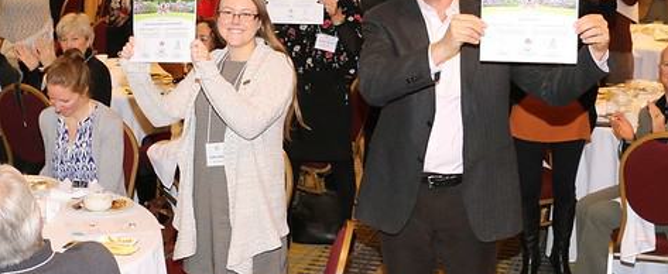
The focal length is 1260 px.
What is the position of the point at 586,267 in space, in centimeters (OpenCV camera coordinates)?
(118, 61, 611)

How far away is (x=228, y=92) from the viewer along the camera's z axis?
417cm

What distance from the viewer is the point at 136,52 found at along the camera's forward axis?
442 centimetres

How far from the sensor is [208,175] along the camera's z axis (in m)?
4.35

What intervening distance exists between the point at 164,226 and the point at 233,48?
1.38 m

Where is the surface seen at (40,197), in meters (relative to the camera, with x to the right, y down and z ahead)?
(-1.09, 0.23, 4.61)

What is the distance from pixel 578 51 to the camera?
360cm

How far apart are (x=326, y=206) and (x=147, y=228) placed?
3.03 metres

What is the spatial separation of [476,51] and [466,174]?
0.36m

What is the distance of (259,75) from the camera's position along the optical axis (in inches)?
170

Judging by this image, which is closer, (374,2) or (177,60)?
(177,60)

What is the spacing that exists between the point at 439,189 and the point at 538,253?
114 inches

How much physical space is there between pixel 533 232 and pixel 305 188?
159cm

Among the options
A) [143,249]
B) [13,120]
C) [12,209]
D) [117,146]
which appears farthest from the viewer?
[13,120]

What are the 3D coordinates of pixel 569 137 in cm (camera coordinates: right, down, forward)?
(111, 0, 610)

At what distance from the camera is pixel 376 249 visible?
7107 millimetres

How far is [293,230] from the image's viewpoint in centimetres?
730

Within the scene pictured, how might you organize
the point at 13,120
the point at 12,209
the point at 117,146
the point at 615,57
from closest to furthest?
the point at 12,209
the point at 117,146
the point at 13,120
the point at 615,57

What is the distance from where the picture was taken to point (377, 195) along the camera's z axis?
3848 millimetres

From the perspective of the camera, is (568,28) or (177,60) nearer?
(568,28)

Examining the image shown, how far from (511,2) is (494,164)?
592mm

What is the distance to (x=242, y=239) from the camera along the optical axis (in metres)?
4.31

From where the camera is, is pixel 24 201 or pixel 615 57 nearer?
pixel 24 201
